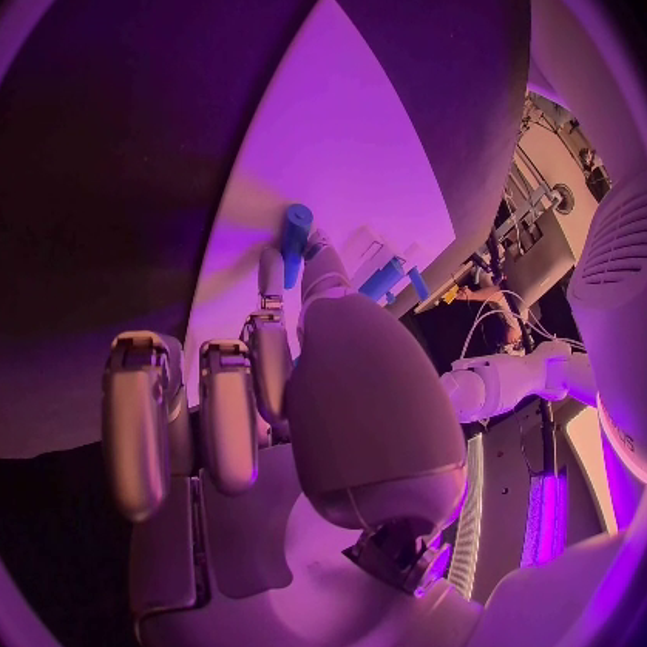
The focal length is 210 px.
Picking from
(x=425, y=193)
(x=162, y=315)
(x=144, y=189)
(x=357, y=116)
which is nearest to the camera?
(x=144, y=189)

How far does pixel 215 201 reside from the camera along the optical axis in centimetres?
8.1

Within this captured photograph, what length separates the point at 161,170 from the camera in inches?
2.17

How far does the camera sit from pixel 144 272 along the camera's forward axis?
0.08m

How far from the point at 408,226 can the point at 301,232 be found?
13.6 cm

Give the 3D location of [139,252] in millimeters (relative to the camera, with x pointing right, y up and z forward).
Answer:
(-87, 27, 73)

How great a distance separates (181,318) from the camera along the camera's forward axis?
12.6 cm

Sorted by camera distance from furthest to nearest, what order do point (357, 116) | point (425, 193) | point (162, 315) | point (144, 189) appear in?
point (425, 193) → point (162, 315) → point (357, 116) → point (144, 189)

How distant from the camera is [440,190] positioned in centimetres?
17.2

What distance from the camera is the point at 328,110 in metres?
0.07

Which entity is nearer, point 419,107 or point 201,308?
point 419,107

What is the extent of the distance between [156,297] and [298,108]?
111mm

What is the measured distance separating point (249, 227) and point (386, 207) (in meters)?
0.11

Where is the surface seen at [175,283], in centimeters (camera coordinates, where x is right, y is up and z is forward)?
(-8.6, 1.9, 10.1)

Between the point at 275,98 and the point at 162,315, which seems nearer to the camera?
the point at 275,98

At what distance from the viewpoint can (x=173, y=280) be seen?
0.10 m

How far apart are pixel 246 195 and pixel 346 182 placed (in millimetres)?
58

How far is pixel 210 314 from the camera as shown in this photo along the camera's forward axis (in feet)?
0.45

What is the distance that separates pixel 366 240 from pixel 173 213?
0.430ft

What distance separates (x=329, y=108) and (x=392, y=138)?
0.156 feet

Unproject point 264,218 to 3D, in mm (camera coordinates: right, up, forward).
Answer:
(-30, 44, 101)

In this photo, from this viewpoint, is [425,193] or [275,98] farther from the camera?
[425,193]

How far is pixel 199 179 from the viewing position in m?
0.07
